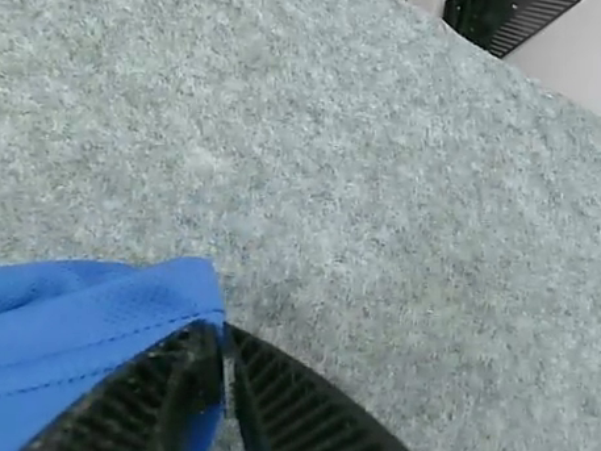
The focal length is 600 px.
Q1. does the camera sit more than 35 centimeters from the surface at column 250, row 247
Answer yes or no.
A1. no

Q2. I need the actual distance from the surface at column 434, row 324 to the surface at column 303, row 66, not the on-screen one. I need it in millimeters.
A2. 114 millimeters

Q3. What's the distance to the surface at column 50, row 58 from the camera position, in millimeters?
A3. 211 millimeters

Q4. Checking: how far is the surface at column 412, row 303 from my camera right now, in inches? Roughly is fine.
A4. 9 inches

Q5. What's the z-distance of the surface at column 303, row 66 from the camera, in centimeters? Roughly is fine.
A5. 24 centimeters

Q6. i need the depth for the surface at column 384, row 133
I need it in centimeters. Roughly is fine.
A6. 25 centimeters

